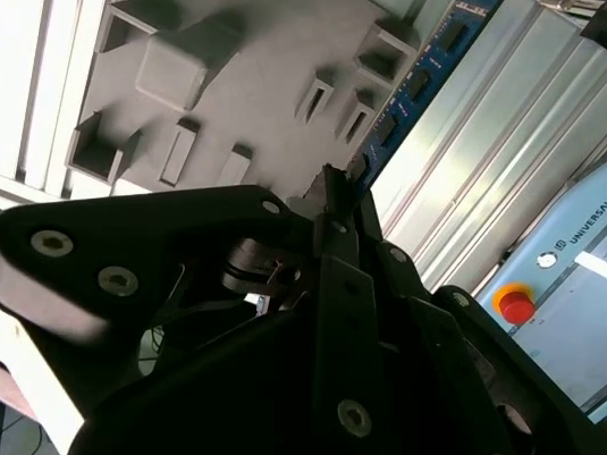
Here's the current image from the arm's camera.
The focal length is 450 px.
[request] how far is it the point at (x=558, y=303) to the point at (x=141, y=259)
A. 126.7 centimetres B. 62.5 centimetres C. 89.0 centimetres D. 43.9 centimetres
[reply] D
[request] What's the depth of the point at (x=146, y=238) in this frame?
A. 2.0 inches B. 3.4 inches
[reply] B
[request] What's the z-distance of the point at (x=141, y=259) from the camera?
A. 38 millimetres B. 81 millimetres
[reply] B
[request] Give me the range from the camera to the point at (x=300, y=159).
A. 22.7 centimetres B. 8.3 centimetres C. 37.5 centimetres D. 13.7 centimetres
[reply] C
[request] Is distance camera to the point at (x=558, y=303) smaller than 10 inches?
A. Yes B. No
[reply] B
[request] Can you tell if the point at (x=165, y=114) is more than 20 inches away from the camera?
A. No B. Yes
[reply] A
